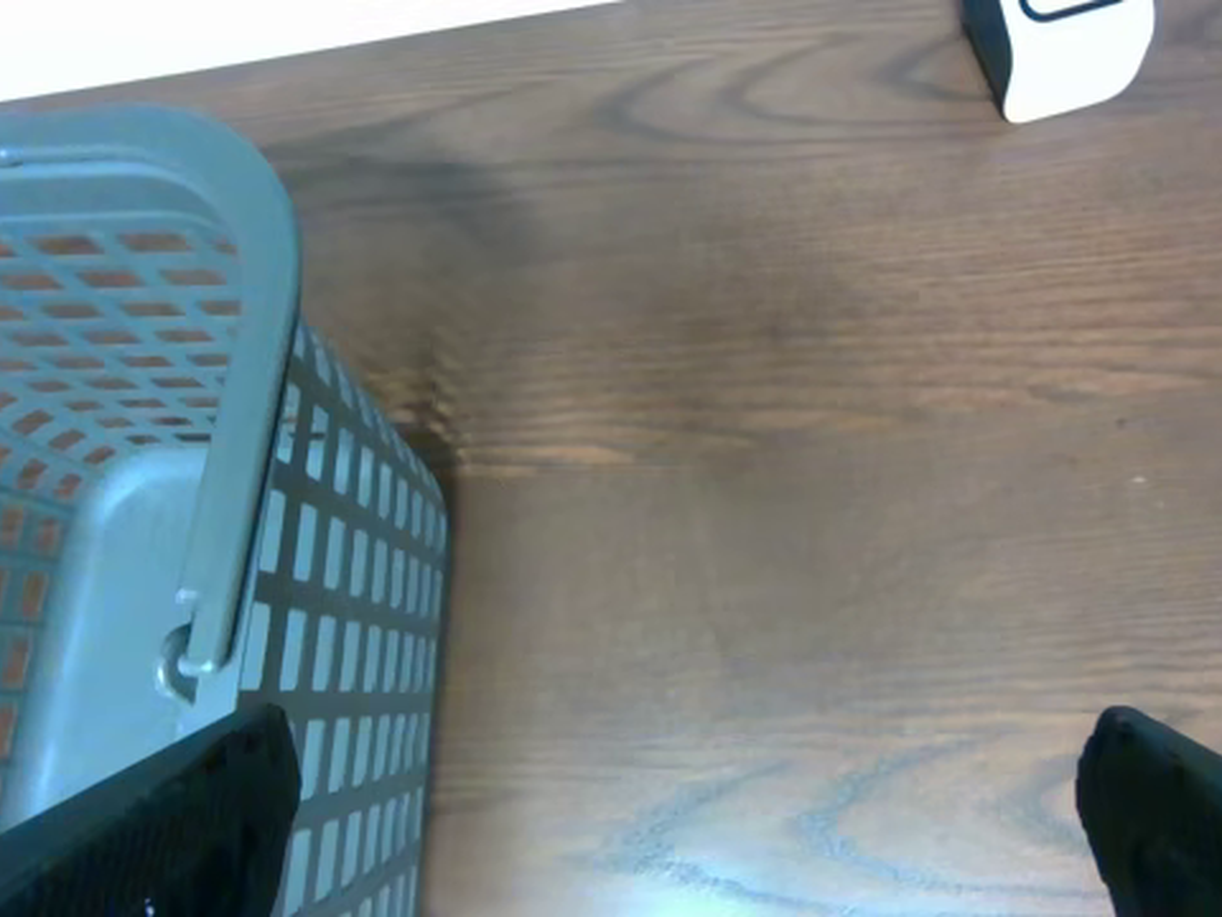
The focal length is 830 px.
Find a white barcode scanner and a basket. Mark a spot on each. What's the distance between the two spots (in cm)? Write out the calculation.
White barcode scanner: at (1062, 49), depth ≈ 49.5 cm
Basket: at (156, 523), depth ≈ 49.7 cm
Offset across the image ≈ 61.8 cm
Depth offset = 49.7 − 49.5 = 0.2 cm
Distance = √(offset across the image² + depth offset²) = √(61.8² + 0.2²) = 61.8 cm
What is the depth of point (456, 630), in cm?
48.6
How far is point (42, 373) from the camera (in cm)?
39.6
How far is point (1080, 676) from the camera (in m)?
0.449
